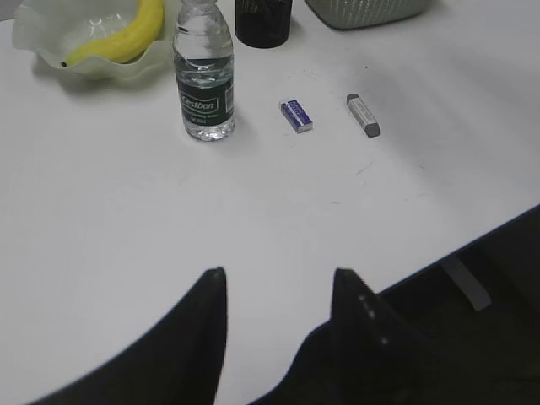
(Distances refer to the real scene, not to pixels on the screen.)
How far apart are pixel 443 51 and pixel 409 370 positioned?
0.610 m

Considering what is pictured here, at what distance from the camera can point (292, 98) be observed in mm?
519

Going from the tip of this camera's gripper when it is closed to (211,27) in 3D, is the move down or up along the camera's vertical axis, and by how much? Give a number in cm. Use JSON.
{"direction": "up", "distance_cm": 17.4}

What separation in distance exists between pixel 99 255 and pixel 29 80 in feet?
0.893

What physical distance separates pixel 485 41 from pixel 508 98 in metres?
0.124

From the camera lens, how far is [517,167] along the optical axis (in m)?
0.469

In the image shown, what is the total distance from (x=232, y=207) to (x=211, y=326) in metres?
0.321

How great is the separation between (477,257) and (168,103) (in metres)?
1.017

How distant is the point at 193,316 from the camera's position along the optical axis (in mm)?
89

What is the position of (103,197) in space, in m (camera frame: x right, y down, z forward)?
(-0.165, 0.011, 0.412)

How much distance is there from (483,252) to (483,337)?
246mm

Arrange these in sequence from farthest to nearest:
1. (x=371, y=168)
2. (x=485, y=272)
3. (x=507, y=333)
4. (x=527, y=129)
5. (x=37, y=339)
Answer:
(x=485, y=272) → (x=507, y=333) → (x=527, y=129) → (x=371, y=168) → (x=37, y=339)

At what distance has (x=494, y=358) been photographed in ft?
3.322

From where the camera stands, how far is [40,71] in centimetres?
52.1

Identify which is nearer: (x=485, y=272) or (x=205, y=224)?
(x=205, y=224)

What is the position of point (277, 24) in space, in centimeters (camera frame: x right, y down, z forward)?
(1.0, -21.7, 55.4)

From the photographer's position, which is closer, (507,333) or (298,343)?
(298,343)

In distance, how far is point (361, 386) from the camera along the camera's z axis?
0.088 meters

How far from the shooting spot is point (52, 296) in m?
0.350

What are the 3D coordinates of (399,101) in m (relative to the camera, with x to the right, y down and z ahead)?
(0.163, -0.108, 0.525)

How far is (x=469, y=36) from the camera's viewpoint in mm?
620

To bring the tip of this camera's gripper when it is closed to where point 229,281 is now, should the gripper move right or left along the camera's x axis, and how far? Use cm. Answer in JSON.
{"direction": "left", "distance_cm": 3.8}

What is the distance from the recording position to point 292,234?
0.399 meters

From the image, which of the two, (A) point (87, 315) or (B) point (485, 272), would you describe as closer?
(A) point (87, 315)

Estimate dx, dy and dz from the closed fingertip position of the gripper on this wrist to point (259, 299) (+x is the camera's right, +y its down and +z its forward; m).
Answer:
(-0.011, 0.066, 0.238)

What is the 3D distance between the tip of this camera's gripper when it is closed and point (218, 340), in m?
0.023

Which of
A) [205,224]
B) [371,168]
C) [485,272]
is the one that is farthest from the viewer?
[485,272]
